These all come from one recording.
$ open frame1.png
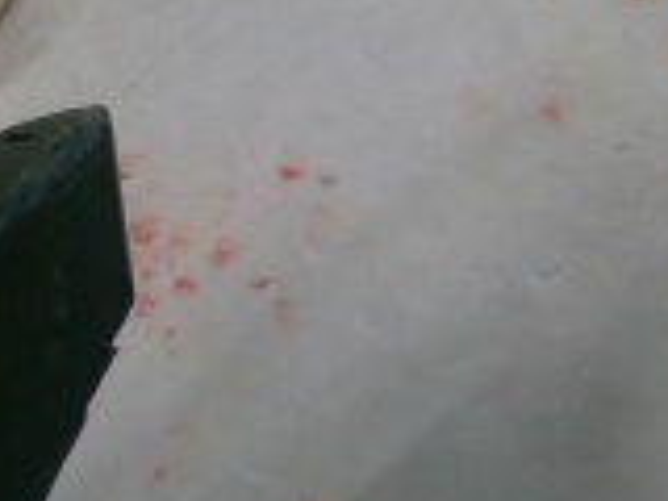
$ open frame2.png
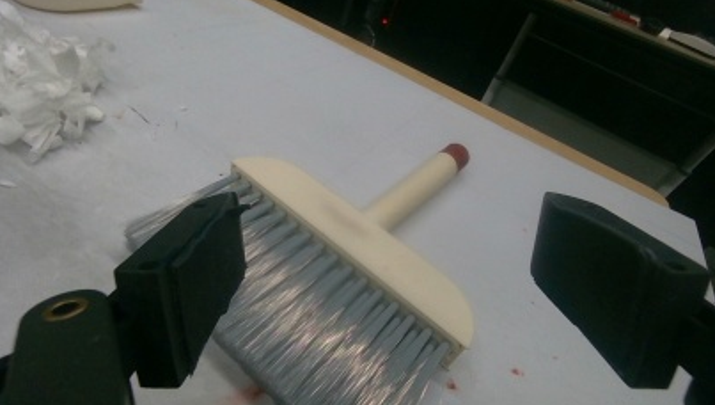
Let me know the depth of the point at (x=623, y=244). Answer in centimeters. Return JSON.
{"answer_cm": 7.2}
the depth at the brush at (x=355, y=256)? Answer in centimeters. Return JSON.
{"answer_cm": 19.5}
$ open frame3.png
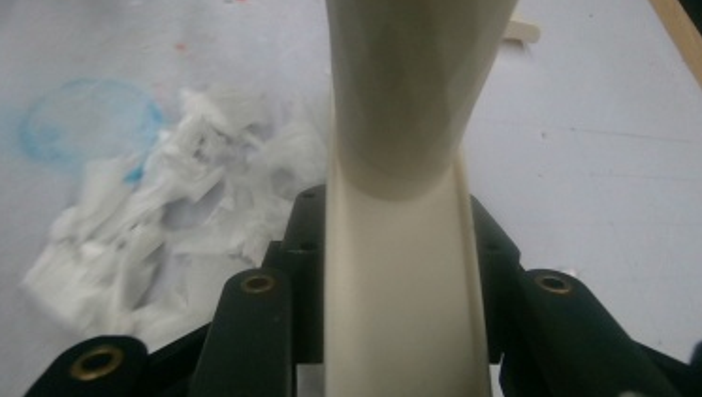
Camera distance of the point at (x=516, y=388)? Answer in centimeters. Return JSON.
{"answer_cm": 6.9}
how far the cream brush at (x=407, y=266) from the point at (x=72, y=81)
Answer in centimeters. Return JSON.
{"answer_cm": 14.9}
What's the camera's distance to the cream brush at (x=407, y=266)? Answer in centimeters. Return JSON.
{"answer_cm": 7.9}
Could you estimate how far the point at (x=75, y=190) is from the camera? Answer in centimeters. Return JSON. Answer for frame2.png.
{"answer_cm": 20.3}
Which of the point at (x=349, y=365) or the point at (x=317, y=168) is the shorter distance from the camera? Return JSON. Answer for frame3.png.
{"answer": "point at (x=349, y=365)"}
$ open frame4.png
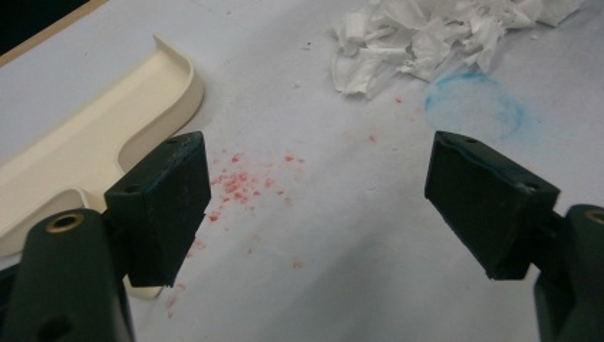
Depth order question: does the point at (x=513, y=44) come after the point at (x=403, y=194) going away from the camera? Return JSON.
{"answer": true}
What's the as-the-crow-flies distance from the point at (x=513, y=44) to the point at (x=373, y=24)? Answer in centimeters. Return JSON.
{"answer_cm": 8.2}
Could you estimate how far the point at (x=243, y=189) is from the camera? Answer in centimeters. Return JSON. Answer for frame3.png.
{"answer_cm": 14.9}
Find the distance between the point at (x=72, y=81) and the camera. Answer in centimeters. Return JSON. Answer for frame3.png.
{"answer_cm": 15.4}
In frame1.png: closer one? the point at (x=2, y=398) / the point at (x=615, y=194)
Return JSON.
{"answer": "point at (x=2, y=398)"}
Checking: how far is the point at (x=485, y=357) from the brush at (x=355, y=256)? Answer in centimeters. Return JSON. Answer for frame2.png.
{"answer_cm": 8.5}
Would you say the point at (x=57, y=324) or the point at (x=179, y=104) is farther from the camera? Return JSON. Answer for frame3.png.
{"answer": "point at (x=179, y=104)"}
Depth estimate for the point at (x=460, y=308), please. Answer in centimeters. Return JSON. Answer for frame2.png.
{"answer_cm": 19.0}
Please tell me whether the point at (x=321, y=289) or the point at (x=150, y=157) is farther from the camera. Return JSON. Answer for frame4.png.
{"answer": "point at (x=321, y=289)"}
